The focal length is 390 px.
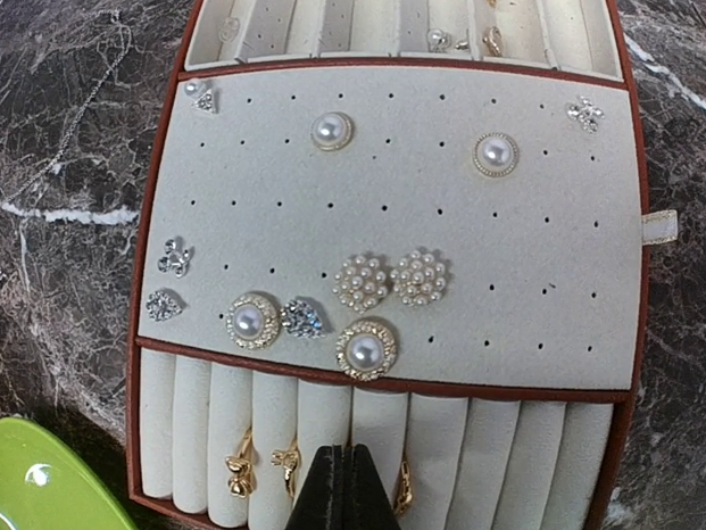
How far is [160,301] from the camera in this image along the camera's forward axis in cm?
10.9

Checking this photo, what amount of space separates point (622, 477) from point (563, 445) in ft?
0.157

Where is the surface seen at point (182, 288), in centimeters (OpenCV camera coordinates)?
(-5.1, 0.7, 10.8)

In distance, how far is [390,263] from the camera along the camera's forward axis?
99mm

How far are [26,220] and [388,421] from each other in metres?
0.200

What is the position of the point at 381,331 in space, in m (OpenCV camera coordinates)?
(0.007, 0.017, 0.096)

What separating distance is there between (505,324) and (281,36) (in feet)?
0.401

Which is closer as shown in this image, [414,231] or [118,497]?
[414,231]

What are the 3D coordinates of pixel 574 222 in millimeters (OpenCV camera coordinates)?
(59, -11, 91)

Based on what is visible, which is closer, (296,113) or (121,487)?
(296,113)

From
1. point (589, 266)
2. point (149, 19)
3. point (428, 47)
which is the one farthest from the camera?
point (149, 19)

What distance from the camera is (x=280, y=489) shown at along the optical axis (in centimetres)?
9.9

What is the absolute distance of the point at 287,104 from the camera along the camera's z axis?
0.353 ft

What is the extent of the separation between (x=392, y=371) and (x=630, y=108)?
0.104 metres

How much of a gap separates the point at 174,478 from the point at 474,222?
122mm

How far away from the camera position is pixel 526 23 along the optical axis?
0.117m

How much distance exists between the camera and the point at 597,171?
0.091 metres

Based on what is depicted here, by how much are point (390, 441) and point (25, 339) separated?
0.186 meters

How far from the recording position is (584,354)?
8.8 cm

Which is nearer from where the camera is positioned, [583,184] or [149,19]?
[583,184]

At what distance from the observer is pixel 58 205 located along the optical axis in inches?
5.89

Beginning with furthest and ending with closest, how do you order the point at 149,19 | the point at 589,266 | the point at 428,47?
1. the point at 149,19
2. the point at 428,47
3. the point at 589,266

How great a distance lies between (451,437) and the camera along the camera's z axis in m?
0.093
